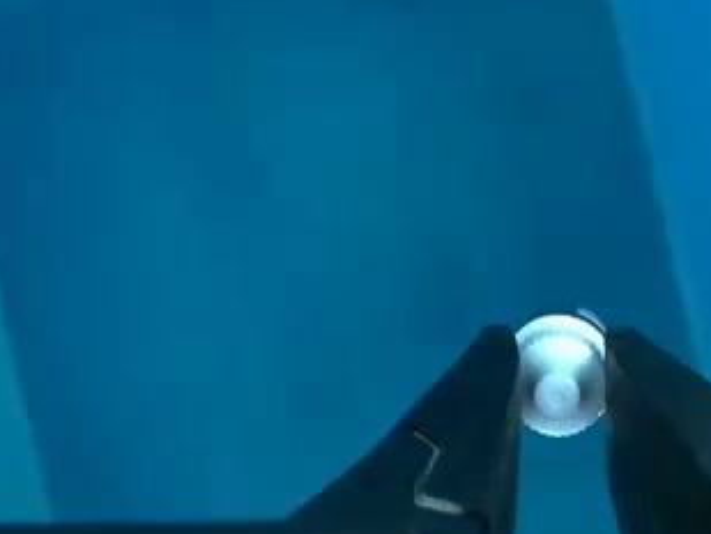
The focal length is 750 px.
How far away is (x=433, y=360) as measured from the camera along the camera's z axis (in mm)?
181

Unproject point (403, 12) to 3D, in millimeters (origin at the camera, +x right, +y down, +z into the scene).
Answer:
(12, -61, 178)

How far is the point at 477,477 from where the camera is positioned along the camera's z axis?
65 mm

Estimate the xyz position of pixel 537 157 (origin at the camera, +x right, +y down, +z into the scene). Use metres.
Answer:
(0.043, -0.026, 0.172)

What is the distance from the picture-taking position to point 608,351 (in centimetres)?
9.3

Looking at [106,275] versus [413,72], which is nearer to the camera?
[413,72]

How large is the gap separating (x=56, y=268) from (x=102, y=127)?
37 millimetres

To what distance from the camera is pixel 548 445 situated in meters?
0.175

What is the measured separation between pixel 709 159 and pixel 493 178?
51 millimetres

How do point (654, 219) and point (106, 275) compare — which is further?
point (106, 275)

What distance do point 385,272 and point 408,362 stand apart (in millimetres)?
22

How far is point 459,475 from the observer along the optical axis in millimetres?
65

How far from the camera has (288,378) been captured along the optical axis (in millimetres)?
190

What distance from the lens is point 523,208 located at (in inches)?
6.82

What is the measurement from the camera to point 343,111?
18.3cm
